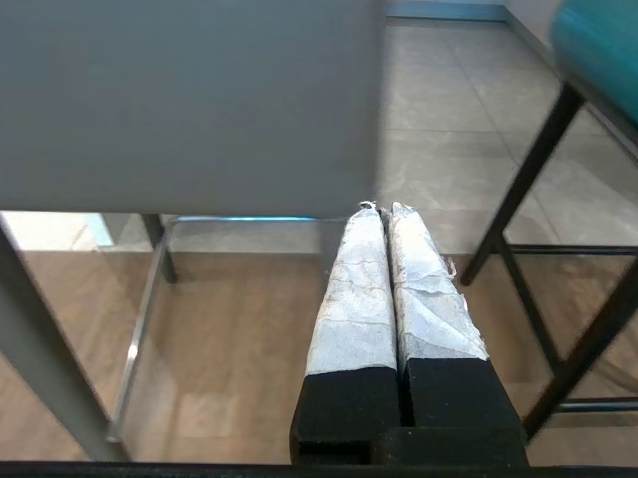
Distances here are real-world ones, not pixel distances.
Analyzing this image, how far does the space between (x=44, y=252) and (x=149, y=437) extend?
1.841ft

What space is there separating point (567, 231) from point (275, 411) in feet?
2.85

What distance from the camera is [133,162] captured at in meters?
0.30

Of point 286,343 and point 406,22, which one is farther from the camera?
point 406,22

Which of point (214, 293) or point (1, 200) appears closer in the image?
point (1, 200)

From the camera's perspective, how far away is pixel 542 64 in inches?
73.06

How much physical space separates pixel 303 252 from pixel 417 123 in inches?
29.24

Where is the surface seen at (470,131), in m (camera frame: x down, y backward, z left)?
(-0.370, -1.458, -0.522)

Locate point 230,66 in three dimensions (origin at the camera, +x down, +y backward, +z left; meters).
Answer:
(-0.098, -0.249, 0.050)

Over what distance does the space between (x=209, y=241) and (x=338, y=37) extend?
2.900 ft

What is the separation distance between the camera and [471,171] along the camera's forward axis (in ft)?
4.24

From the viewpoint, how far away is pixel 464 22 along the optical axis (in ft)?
7.32

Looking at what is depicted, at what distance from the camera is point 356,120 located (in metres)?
0.27

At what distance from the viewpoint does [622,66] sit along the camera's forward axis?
424 millimetres

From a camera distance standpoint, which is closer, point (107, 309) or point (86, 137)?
point (86, 137)

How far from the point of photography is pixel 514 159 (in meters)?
1.35

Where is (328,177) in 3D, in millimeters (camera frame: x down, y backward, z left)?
(-43, -301, -7)

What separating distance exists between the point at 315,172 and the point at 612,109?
0.37 m

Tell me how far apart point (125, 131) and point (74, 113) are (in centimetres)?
3.1

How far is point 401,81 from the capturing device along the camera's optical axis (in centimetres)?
174.0

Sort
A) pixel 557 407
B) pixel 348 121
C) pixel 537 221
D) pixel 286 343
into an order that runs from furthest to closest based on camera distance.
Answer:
pixel 537 221 > pixel 286 343 > pixel 557 407 > pixel 348 121

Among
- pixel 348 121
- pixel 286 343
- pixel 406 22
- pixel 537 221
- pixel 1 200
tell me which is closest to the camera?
pixel 348 121

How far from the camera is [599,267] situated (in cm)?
100.0
